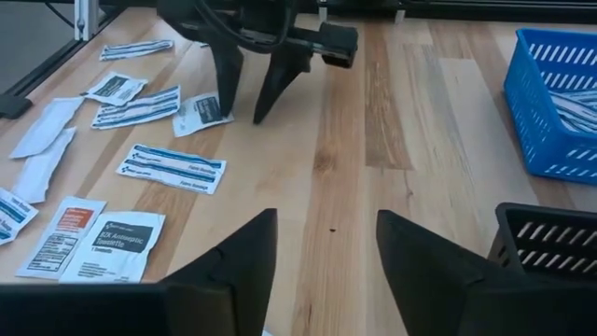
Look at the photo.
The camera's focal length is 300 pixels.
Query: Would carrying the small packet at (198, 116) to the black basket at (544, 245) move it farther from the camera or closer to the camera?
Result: closer
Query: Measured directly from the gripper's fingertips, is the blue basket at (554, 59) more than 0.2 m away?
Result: yep
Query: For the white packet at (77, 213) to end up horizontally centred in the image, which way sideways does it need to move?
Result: right
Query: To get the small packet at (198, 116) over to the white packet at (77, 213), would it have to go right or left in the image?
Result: left
